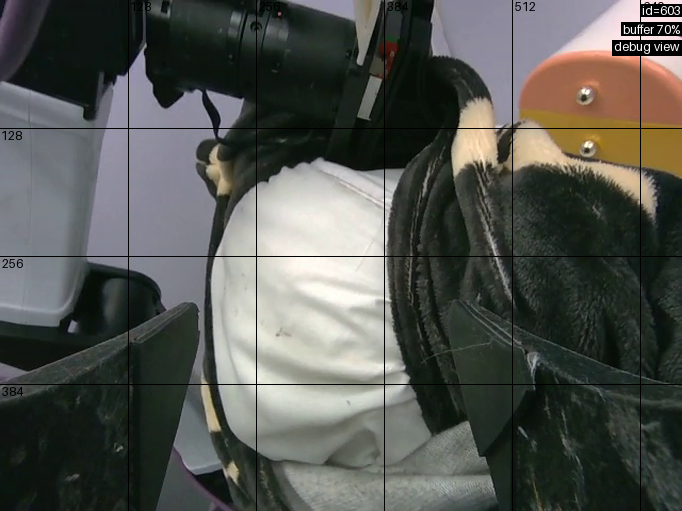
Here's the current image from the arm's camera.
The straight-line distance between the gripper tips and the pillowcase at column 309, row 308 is 4.7 centimeters.
